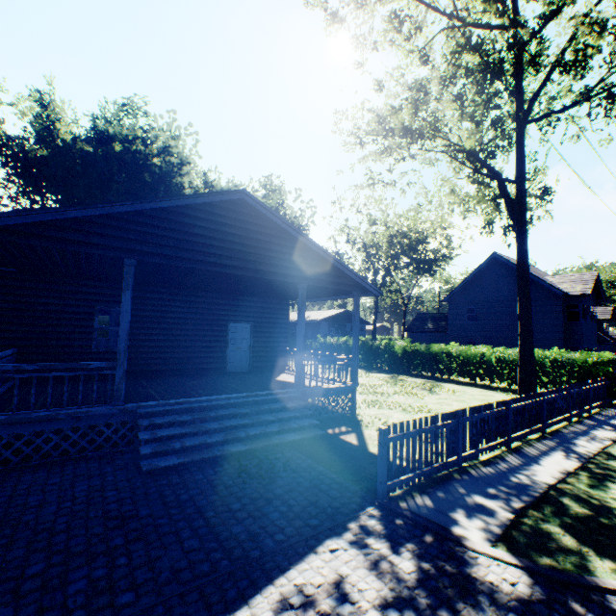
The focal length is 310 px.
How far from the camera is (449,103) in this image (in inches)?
686

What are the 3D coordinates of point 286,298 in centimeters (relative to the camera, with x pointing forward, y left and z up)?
(1515, 107, 45)

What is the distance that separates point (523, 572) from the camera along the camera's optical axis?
12.5ft

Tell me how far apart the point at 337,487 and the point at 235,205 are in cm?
753

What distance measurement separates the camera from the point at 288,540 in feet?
14.1

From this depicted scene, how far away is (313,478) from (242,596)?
2.91 meters

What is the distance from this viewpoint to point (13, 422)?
5.95 meters

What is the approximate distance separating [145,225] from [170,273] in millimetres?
1911

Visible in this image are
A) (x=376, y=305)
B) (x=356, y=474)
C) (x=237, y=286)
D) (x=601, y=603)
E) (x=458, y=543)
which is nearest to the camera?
(x=601, y=603)

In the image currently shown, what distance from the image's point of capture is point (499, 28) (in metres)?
12.9

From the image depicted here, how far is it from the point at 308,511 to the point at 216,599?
1.97 m

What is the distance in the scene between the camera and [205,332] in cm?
1320

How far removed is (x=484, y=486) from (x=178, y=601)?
214 inches

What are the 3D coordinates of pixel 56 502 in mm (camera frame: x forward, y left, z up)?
(5004, 4089, -3167)

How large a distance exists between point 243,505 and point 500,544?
3.81 m

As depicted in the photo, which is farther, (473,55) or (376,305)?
(376,305)

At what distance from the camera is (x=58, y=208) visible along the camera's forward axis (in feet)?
19.9

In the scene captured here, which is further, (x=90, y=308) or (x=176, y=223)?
(x=90, y=308)

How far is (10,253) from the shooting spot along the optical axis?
283 inches

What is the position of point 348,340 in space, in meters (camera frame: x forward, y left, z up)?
(28.66, -3.81, -3.00)

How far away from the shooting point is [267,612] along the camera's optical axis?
3.17 metres

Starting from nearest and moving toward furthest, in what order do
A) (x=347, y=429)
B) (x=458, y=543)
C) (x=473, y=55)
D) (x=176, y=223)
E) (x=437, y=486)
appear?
(x=458, y=543)
(x=437, y=486)
(x=176, y=223)
(x=347, y=429)
(x=473, y=55)

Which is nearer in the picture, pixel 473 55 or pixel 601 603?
pixel 601 603
